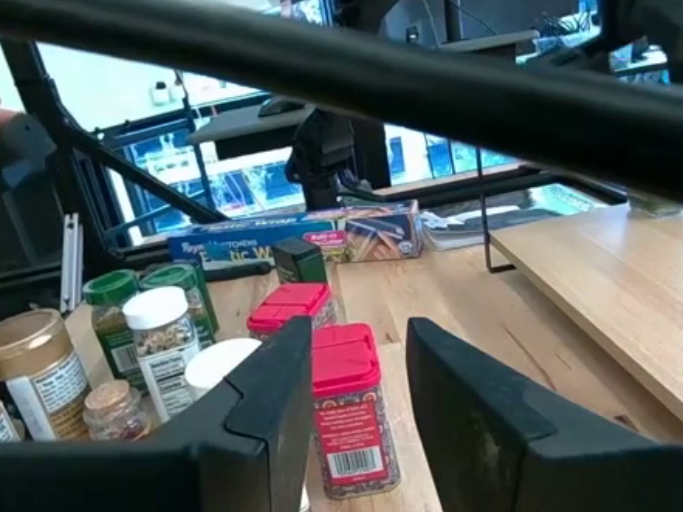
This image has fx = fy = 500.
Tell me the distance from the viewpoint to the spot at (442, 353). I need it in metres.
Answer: around 0.086m
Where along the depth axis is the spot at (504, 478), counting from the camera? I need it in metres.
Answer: around 0.064m
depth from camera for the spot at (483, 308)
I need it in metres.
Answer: around 0.474m
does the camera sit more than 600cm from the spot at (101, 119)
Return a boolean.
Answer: false
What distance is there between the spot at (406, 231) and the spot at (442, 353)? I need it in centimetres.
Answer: around 52.1cm
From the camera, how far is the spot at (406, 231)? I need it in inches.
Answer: around 23.7in
